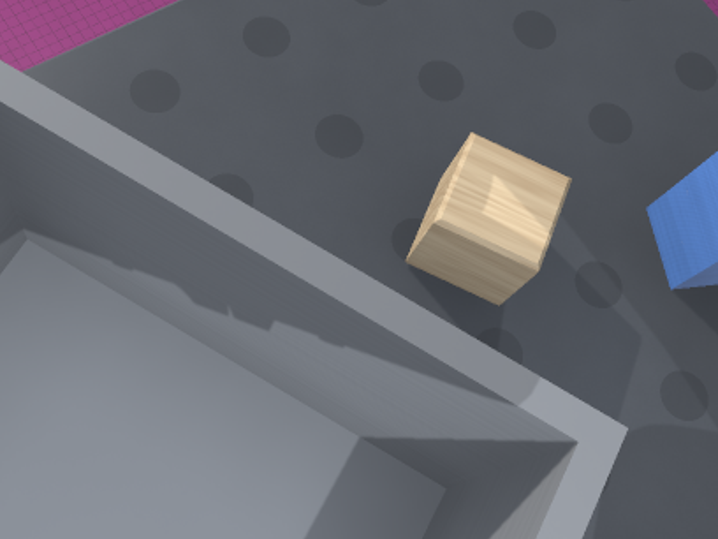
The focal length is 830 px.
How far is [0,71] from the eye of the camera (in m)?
0.169

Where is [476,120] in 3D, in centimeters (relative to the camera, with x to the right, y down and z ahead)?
(4.0, -5.1, 29.5)

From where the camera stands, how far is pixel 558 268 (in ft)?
0.920

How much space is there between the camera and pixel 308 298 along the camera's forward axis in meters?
0.173

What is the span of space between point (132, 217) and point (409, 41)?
152 mm

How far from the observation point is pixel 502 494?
0.191 metres

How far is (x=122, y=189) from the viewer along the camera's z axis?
0.569ft

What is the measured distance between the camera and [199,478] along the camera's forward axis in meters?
0.228

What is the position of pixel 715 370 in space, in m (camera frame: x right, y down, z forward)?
(0.116, 0.033, 0.279)

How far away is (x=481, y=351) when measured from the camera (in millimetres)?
169

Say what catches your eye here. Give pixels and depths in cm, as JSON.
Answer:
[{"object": "bin", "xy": [106, 425], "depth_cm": 22.8}, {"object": "block", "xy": [490, 221], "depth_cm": 24.3}]

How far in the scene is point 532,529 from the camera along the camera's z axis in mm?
162
